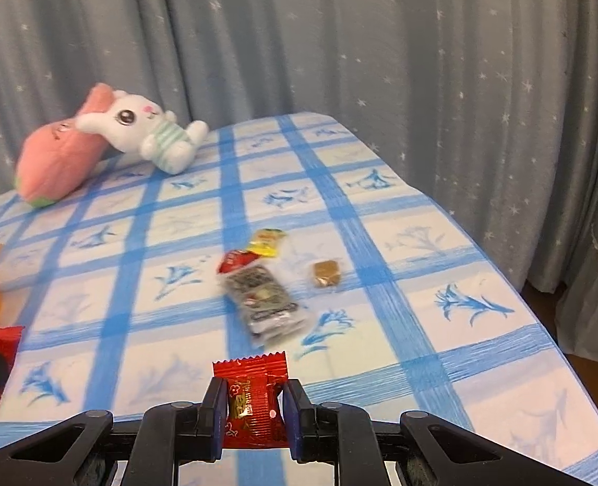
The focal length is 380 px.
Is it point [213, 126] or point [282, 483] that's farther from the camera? Point [213, 126].
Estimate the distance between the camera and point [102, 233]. 46 centimeters.
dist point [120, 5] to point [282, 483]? 80 centimeters.
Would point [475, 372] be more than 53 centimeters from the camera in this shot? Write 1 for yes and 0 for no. 0
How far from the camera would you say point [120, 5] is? 60 centimeters.
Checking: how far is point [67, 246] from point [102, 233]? 5 centimeters.
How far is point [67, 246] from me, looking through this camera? 44 centimeters.
